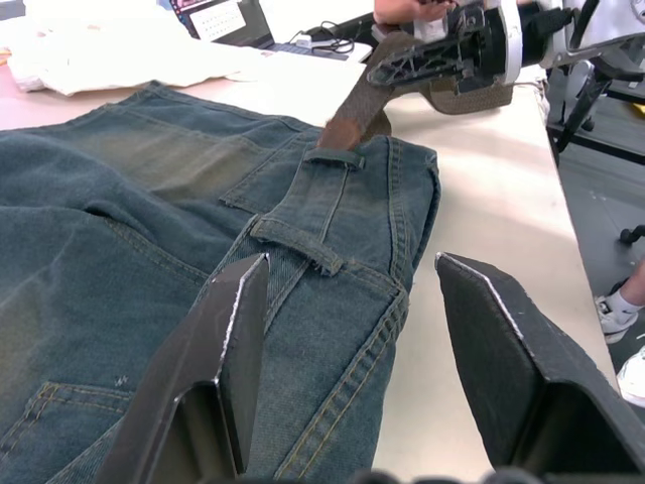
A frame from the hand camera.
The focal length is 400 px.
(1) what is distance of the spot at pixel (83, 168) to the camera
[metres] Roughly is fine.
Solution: 0.31 metres
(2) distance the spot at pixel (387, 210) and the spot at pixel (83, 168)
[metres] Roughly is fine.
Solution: 0.24 metres
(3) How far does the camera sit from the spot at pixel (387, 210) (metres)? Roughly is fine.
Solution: 0.28 metres
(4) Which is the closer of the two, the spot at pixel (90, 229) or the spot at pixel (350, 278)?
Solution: the spot at pixel (350, 278)
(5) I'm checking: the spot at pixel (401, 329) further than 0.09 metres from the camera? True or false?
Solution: true
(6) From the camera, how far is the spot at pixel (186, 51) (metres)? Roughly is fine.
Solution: 0.52 metres
